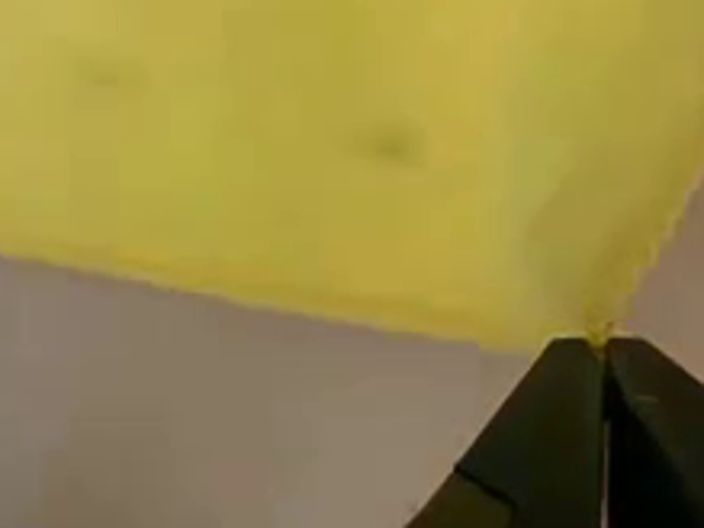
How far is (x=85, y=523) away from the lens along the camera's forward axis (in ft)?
0.810

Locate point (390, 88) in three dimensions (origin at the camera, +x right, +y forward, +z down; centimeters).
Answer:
(0.9, 23.2, -3.9)

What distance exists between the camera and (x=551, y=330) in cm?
23.4

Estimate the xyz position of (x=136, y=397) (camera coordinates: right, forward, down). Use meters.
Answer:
(-0.047, 0.243, 0.030)

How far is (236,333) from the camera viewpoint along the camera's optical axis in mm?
240

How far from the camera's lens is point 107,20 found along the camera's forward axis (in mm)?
235

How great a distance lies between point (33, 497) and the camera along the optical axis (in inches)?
9.72

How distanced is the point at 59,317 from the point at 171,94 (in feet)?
0.182

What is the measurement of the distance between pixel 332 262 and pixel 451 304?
28mm

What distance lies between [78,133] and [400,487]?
0.107 m

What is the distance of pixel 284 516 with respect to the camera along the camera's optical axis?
0.799 ft

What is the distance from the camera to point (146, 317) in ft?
0.792

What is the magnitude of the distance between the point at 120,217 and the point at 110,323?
2.4 cm

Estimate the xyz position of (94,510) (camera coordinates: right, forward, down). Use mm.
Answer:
(-57, 246, 55)

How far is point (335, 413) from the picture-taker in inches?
9.46

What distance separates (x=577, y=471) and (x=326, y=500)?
0.176m

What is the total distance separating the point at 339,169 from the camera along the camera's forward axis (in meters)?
0.235

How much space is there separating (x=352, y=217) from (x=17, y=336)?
7.9 centimetres
